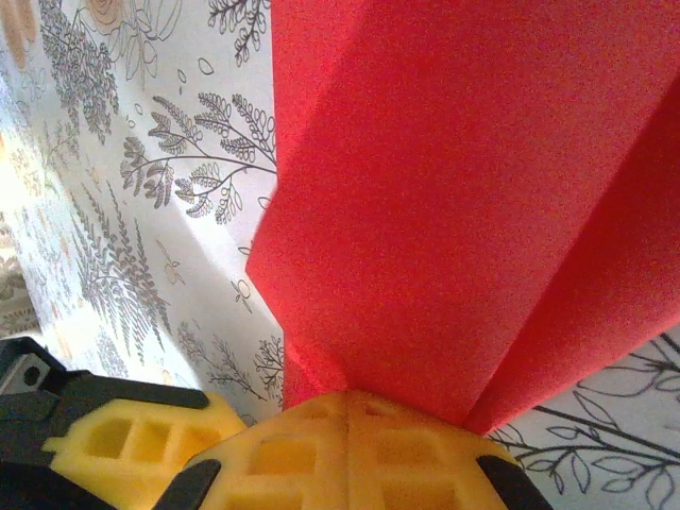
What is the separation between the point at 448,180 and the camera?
2.36 inches

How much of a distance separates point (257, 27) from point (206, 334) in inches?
3.98

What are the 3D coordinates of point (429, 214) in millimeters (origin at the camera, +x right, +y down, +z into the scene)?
(13, -6, 64)

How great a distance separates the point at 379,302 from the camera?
0.08 m

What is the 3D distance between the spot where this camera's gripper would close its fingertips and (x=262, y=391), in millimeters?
42

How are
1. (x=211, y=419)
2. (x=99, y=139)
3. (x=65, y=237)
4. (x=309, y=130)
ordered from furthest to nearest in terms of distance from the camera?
(x=65, y=237) → (x=99, y=139) → (x=211, y=419) → (x=309, y=130)

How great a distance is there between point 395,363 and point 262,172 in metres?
0.05

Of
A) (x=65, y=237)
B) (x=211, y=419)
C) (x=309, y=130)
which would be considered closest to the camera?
(x=309, y=130)

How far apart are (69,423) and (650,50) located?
0.14 metres

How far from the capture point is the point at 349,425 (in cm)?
7.3

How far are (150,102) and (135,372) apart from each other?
0.557 feet

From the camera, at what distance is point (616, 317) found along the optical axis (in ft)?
0.16

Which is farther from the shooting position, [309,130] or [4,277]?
[4,277]

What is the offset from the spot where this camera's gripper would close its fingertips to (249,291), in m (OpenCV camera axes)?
(-0.027, -0.025, 0.021)

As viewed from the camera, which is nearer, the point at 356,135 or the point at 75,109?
the point at 356,135

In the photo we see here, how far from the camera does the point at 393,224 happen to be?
6.9cm

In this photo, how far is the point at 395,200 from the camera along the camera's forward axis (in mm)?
68

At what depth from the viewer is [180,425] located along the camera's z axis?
0.369 ft

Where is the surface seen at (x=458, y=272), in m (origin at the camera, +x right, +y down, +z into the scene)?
(0.017, 0.003, 0.063)

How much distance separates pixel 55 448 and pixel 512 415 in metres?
0.11

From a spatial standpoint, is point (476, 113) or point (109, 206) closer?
point (476, 113)

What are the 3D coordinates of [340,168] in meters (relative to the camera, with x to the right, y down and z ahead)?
(0.000, -0.016, 0.075)

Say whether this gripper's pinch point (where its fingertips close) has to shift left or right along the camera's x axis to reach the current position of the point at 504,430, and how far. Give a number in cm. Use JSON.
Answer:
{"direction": "right", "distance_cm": 2.5}

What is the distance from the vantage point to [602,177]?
0.05 metres

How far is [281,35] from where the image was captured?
0.256 feet

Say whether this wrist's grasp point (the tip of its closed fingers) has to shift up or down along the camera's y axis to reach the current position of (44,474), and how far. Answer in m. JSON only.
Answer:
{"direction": "down", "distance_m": 0.020}
